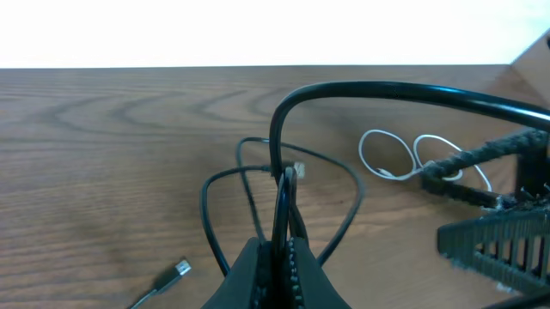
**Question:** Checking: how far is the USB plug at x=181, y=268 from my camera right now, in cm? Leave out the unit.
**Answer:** 31.6

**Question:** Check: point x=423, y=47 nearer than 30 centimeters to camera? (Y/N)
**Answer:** N.

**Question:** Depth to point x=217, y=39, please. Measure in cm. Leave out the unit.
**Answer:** 46.8

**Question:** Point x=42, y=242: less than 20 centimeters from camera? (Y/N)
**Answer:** N.

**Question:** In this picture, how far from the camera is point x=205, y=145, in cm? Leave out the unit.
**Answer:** 41.5

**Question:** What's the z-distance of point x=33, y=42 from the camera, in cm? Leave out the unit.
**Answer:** 38.4

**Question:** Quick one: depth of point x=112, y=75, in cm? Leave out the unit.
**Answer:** 44.4

